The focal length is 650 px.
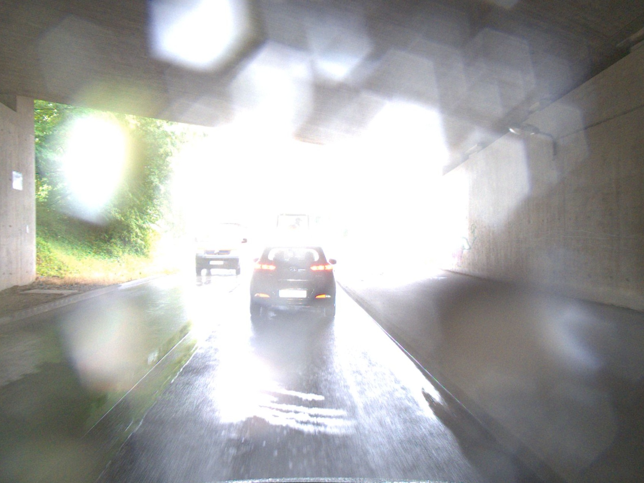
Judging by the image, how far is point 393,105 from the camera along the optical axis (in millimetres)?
18259

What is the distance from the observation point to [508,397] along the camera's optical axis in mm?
5975

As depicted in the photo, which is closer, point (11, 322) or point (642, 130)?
point (11, 322)

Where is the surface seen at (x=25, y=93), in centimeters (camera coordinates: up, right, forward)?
(379, -796, 1720)

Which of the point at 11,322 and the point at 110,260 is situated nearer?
the point at 11,322

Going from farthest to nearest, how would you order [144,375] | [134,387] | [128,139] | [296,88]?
[128,139] → [296,88] → [144,375] → [134,387]

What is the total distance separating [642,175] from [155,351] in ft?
30.7

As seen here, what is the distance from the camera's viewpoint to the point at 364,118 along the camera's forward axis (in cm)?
1979

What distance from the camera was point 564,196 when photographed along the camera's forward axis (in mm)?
15770

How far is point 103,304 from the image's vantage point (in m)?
14.8

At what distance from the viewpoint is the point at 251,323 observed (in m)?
11.9

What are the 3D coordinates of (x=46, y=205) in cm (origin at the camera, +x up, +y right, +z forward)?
(154, -1249, 2912)

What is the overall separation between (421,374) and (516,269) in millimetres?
12388

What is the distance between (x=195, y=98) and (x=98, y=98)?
2.67 metres

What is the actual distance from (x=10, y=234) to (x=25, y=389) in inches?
461

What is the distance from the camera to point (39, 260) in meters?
22.1

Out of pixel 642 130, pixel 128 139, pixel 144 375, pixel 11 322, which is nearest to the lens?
pixel 144 375

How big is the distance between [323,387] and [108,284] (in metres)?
9.32

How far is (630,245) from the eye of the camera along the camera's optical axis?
42.0ft

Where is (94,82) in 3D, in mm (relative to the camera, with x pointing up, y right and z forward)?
(3850, -5771, 16309)

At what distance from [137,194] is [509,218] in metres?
15.6

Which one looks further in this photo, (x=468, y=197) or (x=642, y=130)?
(x=468, y=197)

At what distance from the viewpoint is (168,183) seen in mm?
27625
